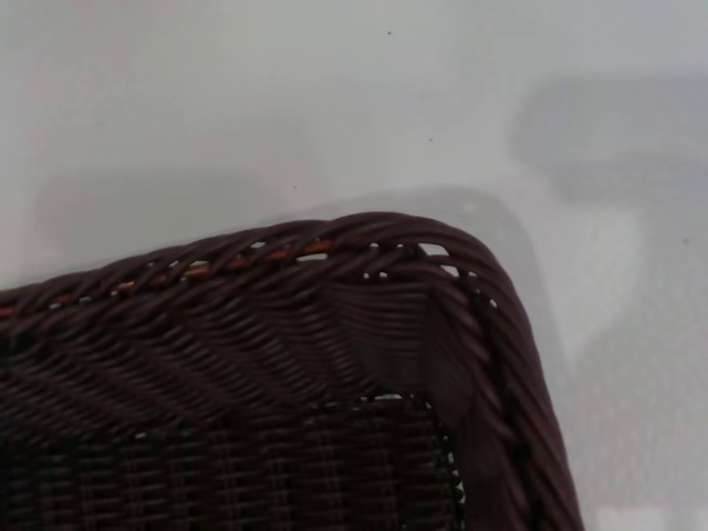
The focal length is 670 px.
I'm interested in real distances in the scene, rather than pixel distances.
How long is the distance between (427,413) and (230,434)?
3.21 inches

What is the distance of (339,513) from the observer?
0.266 metres

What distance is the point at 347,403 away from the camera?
274mm

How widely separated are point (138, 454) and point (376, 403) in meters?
0.100

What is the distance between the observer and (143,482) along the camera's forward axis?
27.3 centimetres

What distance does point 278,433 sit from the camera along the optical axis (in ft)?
0.902

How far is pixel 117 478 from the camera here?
274 millimetres

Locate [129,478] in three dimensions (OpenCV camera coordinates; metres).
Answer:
(-0.094, 0.086, 0.274)

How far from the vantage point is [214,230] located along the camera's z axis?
0.301 m

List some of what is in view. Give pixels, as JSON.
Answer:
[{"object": "basket", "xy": [333, 321]}, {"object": "white table", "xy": [222, 100]}]

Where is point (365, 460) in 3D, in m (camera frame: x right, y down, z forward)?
(0.002, 0.077, 0.268)

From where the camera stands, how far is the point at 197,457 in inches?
10.87

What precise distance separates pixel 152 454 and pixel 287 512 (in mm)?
60

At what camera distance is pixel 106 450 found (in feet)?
0.908
